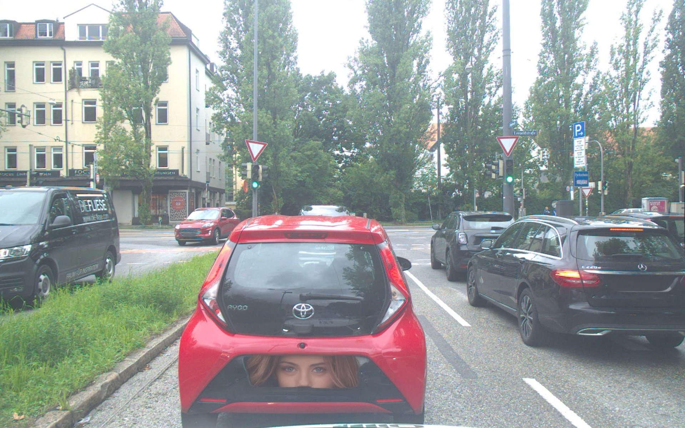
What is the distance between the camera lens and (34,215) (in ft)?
36.0

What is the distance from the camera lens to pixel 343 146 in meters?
78.6

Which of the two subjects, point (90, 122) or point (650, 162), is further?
point (650, 162)

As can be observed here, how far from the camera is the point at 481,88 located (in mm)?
56477

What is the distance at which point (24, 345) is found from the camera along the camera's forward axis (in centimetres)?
496

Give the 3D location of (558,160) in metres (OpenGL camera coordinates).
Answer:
(21.80, 4.92, -59.63)

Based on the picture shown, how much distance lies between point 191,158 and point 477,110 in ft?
97.5

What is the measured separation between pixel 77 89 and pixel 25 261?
179ft

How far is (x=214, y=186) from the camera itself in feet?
245

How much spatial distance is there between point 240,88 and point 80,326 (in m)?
52.4

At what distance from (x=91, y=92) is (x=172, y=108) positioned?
8.07m

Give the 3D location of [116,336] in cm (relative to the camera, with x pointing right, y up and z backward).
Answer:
(-236, -122, -588)

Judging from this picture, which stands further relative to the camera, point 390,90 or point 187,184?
point 187,184

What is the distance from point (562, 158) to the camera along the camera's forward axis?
5937 cm

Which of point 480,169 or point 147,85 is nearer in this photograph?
point 147,85

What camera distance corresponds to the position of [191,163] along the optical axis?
60.1 m

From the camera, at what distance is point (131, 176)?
5014 centimetres

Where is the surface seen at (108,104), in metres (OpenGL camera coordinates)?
(-24.25, 10.24, -58.26)

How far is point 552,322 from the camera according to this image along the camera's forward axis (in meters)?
6.20

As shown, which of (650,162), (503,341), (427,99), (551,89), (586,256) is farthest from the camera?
(650,162)

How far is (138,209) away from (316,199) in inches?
732

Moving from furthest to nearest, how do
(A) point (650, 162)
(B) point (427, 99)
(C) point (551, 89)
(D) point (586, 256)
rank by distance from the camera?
1. (A) point (650, 162)
2. (C) point (551, 89)
3. (B) point (427, 99)
4. (D) point (586, 256)

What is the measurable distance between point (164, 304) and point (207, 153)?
65.8 metres
